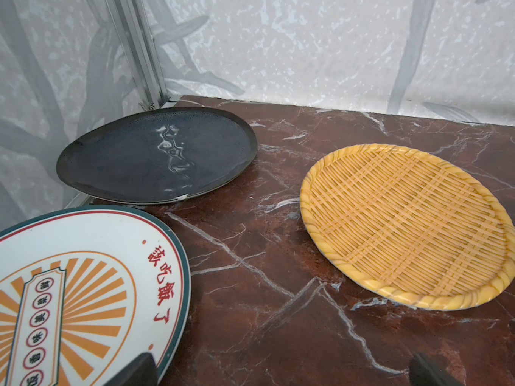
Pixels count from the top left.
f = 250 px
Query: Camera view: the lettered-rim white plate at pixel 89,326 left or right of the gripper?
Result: left
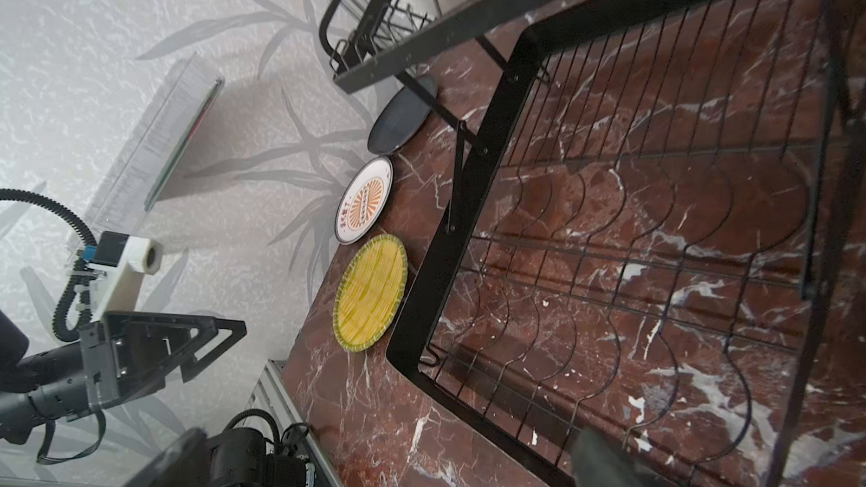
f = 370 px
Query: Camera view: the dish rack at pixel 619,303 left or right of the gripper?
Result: right
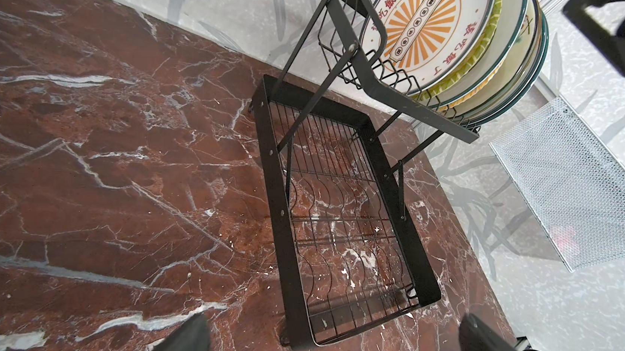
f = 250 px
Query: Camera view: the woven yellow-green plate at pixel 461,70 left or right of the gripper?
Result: right
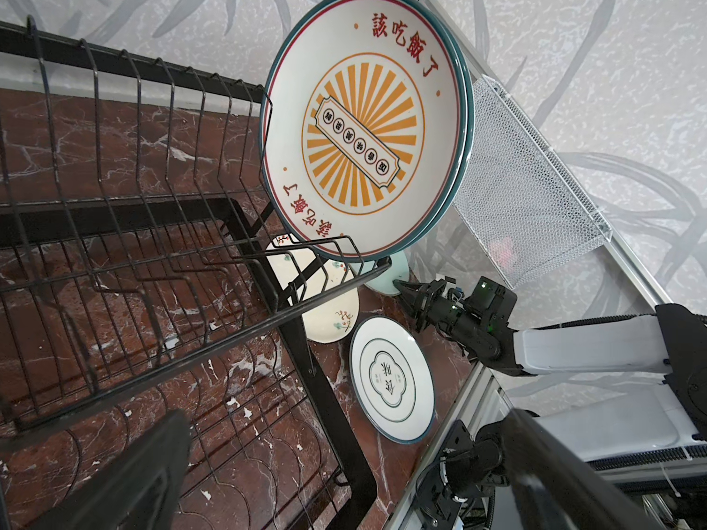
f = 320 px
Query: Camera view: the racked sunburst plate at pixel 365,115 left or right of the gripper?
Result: right
